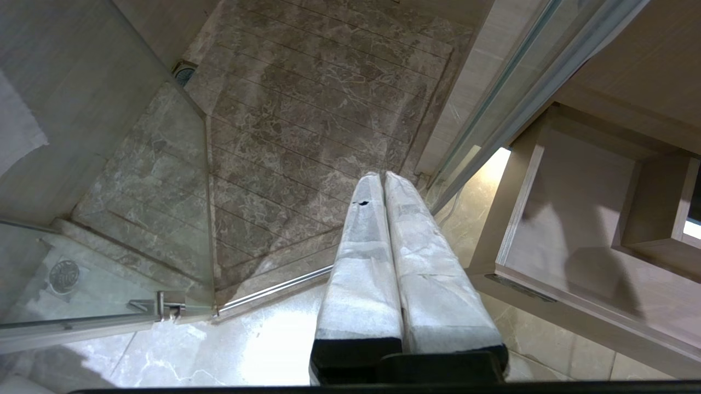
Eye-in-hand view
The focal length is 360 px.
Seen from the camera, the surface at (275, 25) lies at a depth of 1083 mm.
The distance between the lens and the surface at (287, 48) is 1061 mm.
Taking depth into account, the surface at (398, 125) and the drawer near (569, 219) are 492 mm apart.
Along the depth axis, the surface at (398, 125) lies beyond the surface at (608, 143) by 255 mm.
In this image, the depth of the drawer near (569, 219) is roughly 754 mm.
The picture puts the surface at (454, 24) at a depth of 1122 mm.
